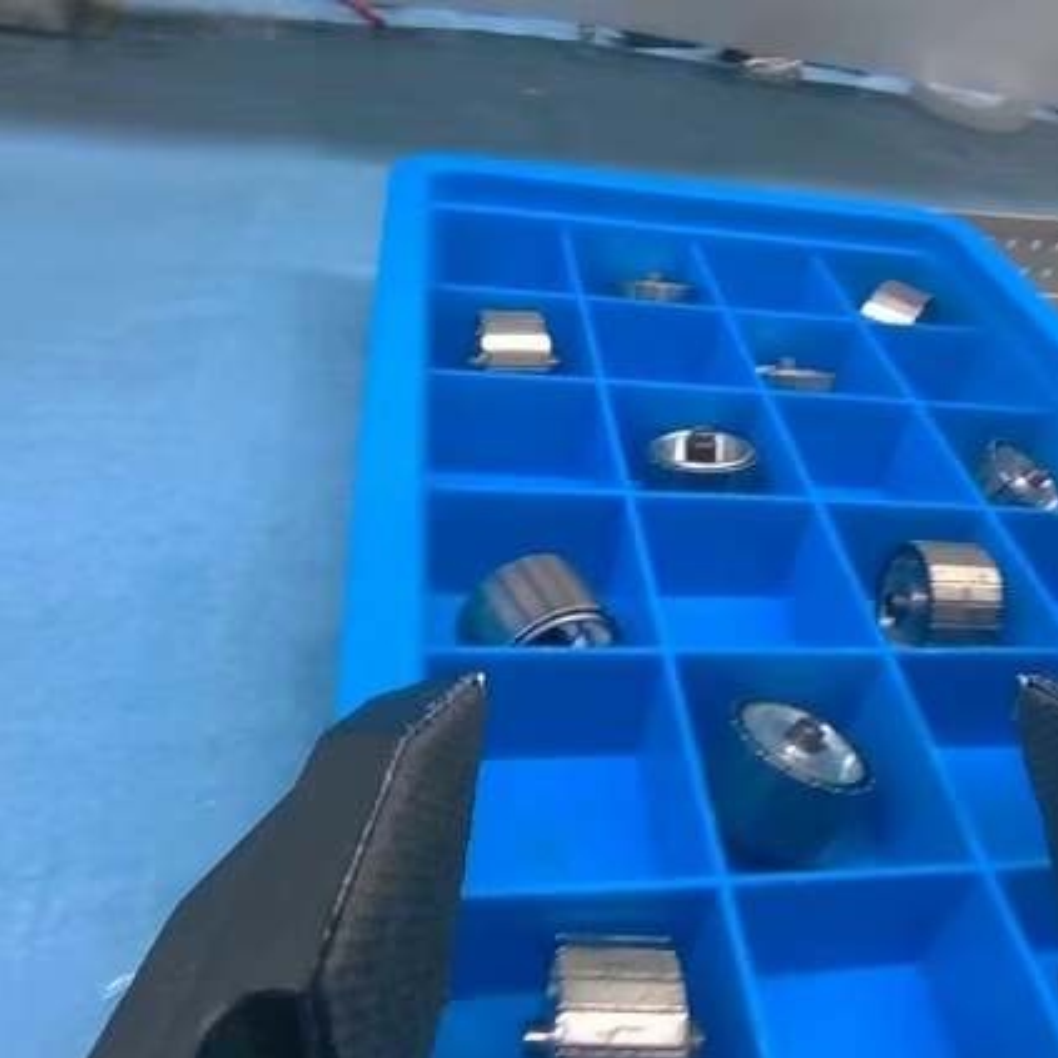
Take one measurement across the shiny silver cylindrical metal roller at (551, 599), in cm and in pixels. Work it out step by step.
Real size ≈ 3.1 cm
Edge pixels: (469, 598), (599, 600)
Size in the image = √((599 - 469)² + (600 - 598)²) = 130 px
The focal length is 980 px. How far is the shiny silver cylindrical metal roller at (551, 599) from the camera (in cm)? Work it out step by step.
Distance = focal length × real size / size in the image = 980 × 3.1 / 130 = 23.4 cm
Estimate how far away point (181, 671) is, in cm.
22.6
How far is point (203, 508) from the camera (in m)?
0.27
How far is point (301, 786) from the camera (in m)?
0.08
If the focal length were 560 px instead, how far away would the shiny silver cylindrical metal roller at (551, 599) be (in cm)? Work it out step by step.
Distance = focal length × real size / size in the image = 560 × 3.1 / 130 = 13.4 cm
